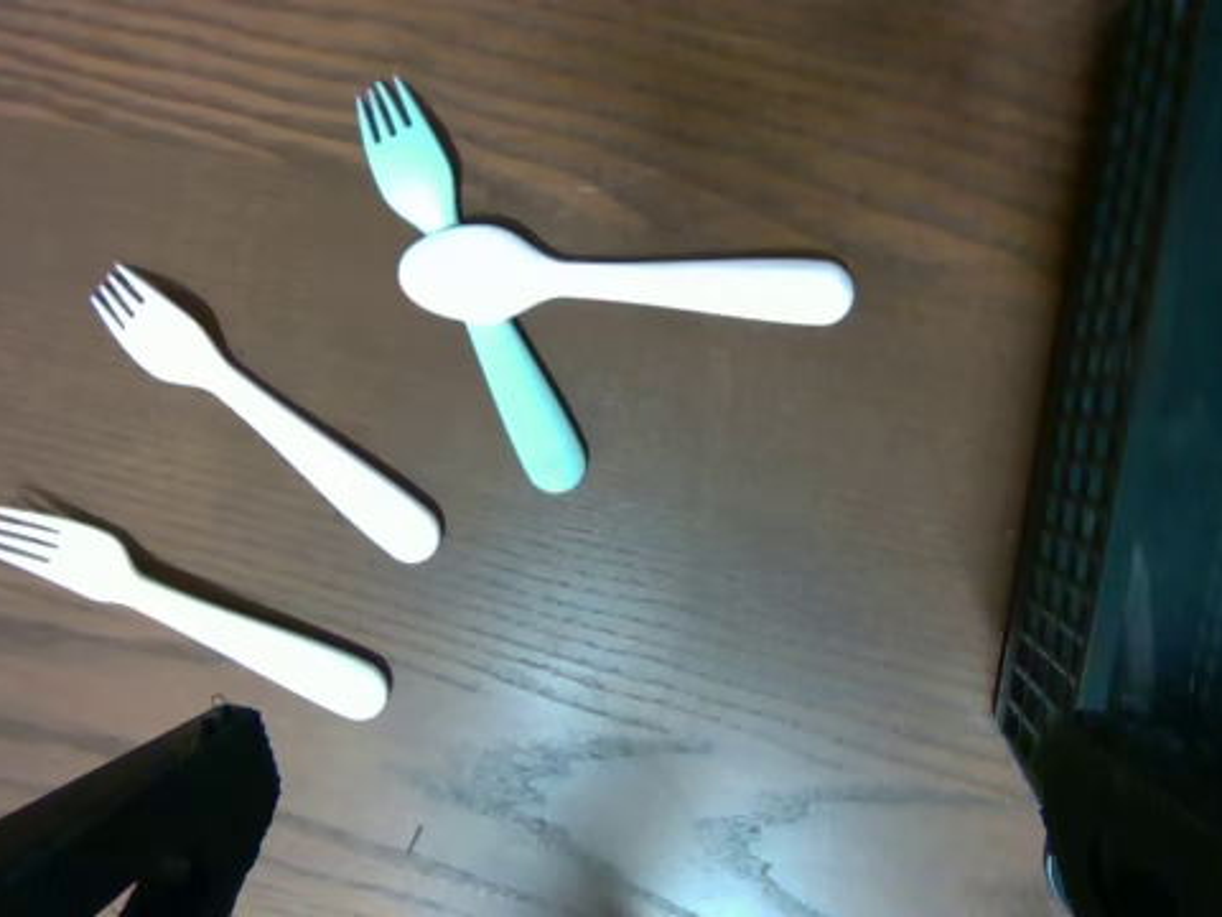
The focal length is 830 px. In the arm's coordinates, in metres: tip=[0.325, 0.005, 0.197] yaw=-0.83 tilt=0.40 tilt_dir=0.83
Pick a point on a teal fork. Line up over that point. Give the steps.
Teal fork: pixel (411, 164)
Where the gripper would land: (666, 518)
Error right in the picture: about -0.091 m
Error up in the picture: about 0.125 m
Picture right, in the arm's axes = (cos(yaw), sin(yaw)) = (cos(-0.83), sin(-0.83)) = (0.675, -0.738)
Picture up, in the arm's axes = (-sin(yaw), cos(yaw)) = (0.738, 0.675)
Move = error right * picture right + error up * picture up = -0.091 * (0.675, -0.738) + 0.125 * (0.738, 0.675) = (0.031, 0.152) m
Goal = tip + move = (0.325, 0.005) + (0.031, 0.152) = (0.356, 0.157) m
Length of the move = sqrt(0.031^2 + 0.152^2) = 0.155 m
Lined up to begin with (within 0.02 m)? 0.155 >= 0.02, so no
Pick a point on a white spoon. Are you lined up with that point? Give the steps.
White spoon: pixel (477, 276)
Where the gripper would land: (666, 518)
Error right in the picture: about -0.068 m
Error up in the picture: about 0.086 m
Picture right, in the arm's axes = (cos(yaw), sin(yaw)) = (cos(-0.83), sin(-0.83)) = (0.675, -0.738)
Picture up, in the arm's axes = (-sin(yaw), cos(yaw)) = (0.738, 0.675)
Move = error right * picture right + error up * picture up = -0.068 * (0.675, -0.738) + 0.086 * (0.738, 0.675) = (0.018, 0.108) m
Goal = tip + move = (0.325, 0.005) + (0.018, 0.108) = (0.343, 0.113) m
Length of the move = sqrt(0.018^2 + 0.108^2) = 0.109 m
Lined up (within 0.02 m)? 0.109 >= 0.02, so no
